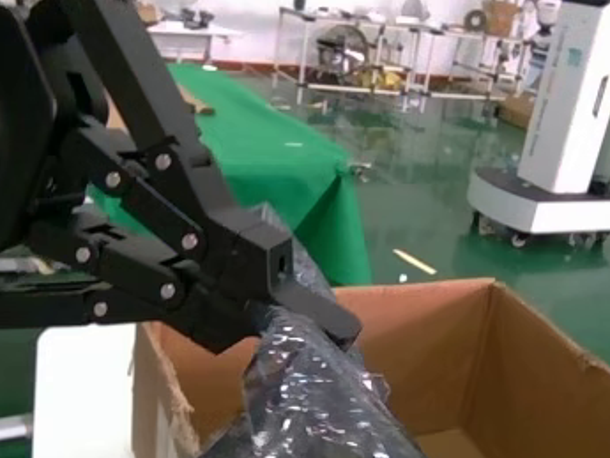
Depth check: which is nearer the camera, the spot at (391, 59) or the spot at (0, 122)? the spot at (0, 122)
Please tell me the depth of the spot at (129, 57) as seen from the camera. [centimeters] 18.7 cm
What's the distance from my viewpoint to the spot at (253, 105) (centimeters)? 191.2 cm
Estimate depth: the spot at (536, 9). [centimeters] 611.9 cm
